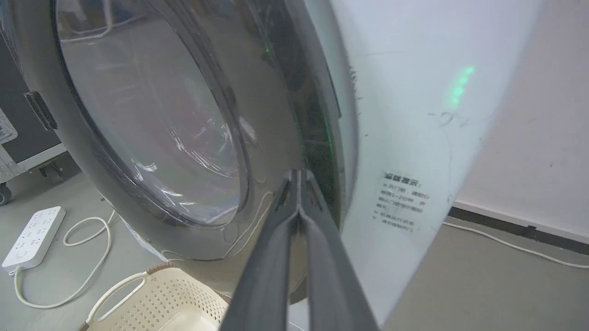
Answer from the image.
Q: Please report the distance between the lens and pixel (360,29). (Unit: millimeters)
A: roughly 117 mm
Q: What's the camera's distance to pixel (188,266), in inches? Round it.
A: roughly 12 in
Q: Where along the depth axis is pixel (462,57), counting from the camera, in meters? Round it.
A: roughly 0.10 m
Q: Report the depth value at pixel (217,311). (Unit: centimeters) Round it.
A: roughly 47 cm
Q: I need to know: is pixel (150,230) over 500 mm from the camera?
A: no
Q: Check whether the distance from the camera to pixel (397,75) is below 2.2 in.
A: no
